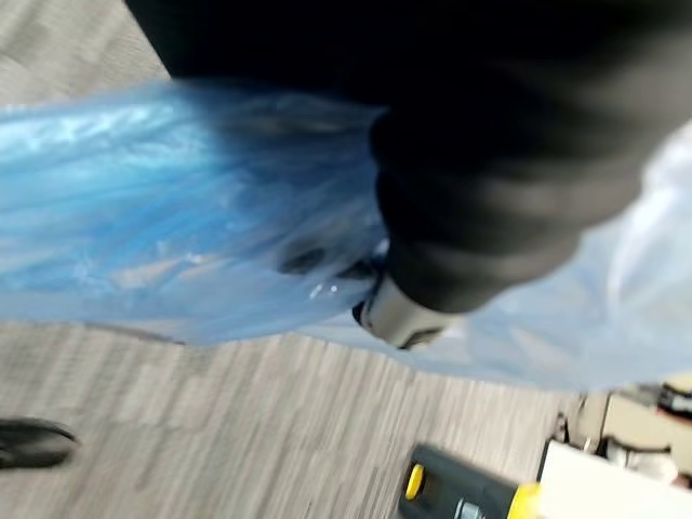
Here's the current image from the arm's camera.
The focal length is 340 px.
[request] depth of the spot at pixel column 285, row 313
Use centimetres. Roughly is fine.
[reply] The camera sees the spot at pixel column 285, row 313 at a depth of 12 centimeters.
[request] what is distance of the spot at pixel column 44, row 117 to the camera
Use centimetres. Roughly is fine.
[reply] The camera is separated from the spot at pixel column 44, row 117 by 7 centimeters.
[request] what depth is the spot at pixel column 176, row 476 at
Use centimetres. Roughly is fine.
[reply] Measured from the camera, the spot at pixel column 176, row 476 is 70 centimeters away.
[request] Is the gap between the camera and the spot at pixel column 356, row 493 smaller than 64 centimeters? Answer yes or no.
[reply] no
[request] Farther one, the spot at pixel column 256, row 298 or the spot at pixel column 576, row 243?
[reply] Comparing how far the spot at pixel column 256, row 298 and the spot at pixel column 576, row 243 are from the camera, the farther is the spot at pixel column 256, row 298.
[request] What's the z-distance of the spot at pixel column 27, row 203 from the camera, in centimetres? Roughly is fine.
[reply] The spot at pixel column 27, row 203 has a depth from the camera of 7 centimeters.
